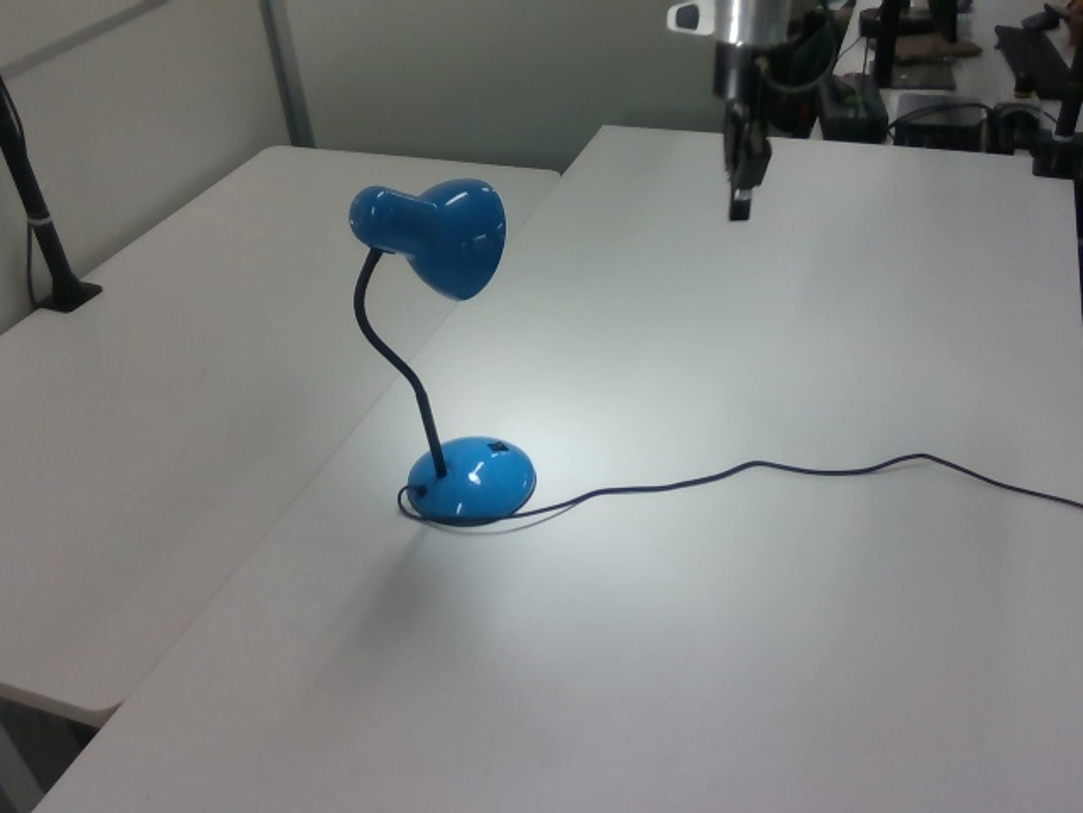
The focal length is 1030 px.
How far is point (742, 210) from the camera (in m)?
1.080
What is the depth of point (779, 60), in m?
0.983
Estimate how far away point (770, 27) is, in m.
0.958
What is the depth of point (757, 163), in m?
1.011
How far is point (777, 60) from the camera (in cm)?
98.2
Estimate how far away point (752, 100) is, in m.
0.998
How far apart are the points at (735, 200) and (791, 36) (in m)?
0.175
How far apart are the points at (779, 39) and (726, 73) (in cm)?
5.8
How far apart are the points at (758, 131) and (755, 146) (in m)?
0.018
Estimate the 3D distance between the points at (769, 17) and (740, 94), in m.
0.075
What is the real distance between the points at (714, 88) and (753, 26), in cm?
7.8
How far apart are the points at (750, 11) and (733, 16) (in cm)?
1.7
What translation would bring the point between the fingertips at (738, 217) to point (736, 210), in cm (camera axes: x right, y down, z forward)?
-0.5, -0.4, -1.9
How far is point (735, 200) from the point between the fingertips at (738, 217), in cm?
2.4
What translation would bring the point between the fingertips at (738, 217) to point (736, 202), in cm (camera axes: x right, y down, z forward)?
-0.6, -1.2, -2.4
